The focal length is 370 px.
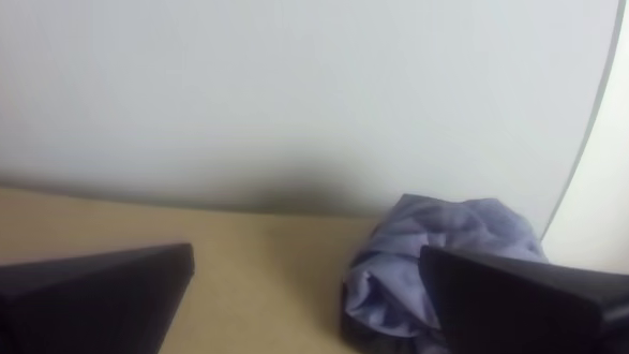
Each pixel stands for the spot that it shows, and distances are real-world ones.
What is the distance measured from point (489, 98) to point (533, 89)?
9.5 centimetres

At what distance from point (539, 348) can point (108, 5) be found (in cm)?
61.0

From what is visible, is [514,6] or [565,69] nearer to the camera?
[514,6]

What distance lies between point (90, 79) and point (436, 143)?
0.60 metres

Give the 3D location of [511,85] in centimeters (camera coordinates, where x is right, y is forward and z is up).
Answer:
(34.1, 55.6, 15.4)

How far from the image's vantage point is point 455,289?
0.09 m

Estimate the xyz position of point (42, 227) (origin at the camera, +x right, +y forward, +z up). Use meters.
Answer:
(-0.399, 0.430, -0.080)

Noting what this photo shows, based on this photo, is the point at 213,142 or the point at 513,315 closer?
the point at 513,315

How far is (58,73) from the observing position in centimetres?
50.1

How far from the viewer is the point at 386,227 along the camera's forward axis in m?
0.39

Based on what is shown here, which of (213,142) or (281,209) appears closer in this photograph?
(213,142)

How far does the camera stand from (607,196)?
0.71 meters

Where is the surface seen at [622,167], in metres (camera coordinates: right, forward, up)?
(0.747, 0.662, 0.011)

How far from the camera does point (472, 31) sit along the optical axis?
19.97 inches

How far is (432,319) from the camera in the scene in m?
0.30

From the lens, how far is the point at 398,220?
1.271 feet

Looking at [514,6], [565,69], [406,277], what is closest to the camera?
[406,277]

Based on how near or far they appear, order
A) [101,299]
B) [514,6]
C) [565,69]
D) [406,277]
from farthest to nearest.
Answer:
[565,69]
[514,6]
[406,277]
[101,299]

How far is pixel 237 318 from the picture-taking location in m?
0.37

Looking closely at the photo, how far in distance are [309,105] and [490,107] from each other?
313mm

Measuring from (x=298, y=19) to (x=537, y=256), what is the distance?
0.43m

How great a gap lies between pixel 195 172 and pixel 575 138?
74.9 centimetres

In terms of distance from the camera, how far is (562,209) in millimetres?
716
